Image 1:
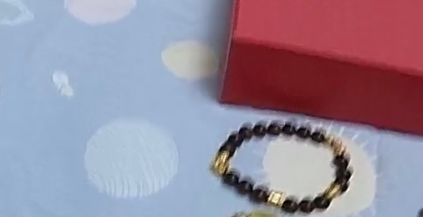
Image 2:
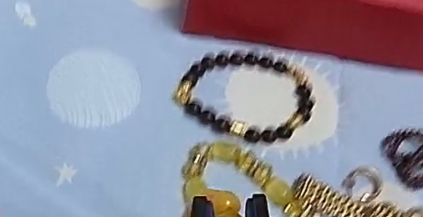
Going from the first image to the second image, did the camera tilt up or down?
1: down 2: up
1
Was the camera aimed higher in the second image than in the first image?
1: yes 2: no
2
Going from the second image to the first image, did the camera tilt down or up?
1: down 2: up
2
